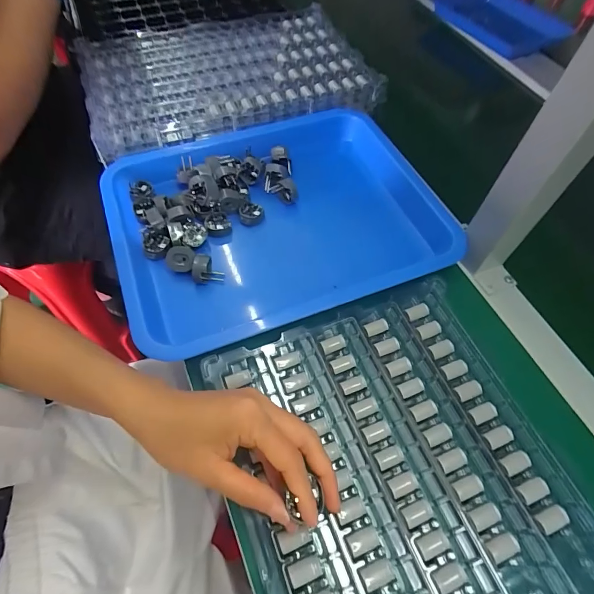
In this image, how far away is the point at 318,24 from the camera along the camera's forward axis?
1.966ft

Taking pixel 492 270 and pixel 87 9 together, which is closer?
pixel 492 270

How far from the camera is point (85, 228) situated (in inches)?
25.45

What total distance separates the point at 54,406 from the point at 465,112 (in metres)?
1.143

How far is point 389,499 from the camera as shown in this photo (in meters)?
0.272

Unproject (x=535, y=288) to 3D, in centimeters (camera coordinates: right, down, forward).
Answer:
(38.8, -1.4, 62.1)

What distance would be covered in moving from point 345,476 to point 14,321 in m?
0.279

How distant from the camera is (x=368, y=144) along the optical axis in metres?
0.484

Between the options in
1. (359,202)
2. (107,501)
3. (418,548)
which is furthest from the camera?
(359,202)

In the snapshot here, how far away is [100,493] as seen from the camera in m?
0.371

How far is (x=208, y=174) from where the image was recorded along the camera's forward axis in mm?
432

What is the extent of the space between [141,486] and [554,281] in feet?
2.108

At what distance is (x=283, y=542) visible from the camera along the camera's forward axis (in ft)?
0.838

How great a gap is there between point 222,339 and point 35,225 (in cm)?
48.1

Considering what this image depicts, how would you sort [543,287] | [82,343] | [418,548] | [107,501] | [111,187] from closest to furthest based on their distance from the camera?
[418,548], [82,343], [107,501], [111,187], [543,287]

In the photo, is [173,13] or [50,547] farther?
[173,13]

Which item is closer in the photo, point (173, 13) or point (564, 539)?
point (564, 539)

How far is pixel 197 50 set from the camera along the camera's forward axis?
1.801 feet

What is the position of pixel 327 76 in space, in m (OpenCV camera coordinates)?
(0.040, -0.291, 0.504)

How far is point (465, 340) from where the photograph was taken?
0.336 m

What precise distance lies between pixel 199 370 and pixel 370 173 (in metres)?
0.333

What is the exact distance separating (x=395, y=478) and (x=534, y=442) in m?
0.117

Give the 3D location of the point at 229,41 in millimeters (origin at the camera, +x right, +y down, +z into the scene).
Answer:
(-98, -370, 552)
